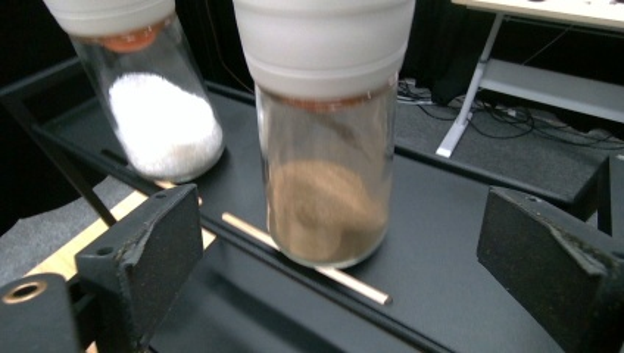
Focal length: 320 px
[request] Which is closer to the camera if you compare the brown jar at pixel <328, 147> and the spot at pixel <568, 106>?
[reply] Comparing how far the brown jar at pixel <328, 147> and the spot at pixel <568, 106> are from the camera, the nearer is the brown jar at pixel <328, 147>.
[request] Depth to the spot at pixel <312, 333>, please. A rough figure will do.
[reply] The z-distance from the camera to the spot at pixel <312, 333> is 0.41 meters.
[request] Work out how far the spot at pixel <559, 297> is from the camera's viewpoint. A rough figure will do.
[reply] From the viewpoint of this photo, the spot at pixel <559, 297> is 0.07 meters away.
[request] Is the spot at pixel <409, 331> more in the foreground than the spot at pixel <546, 306>? Return a boolean.
[reply] false
[request] Please report the distance between the lens and the spot at pixel <144, 318>. A rough figure will do.
[reply] The depth at the spot at pixel <144, 318> is 0.07 meters.
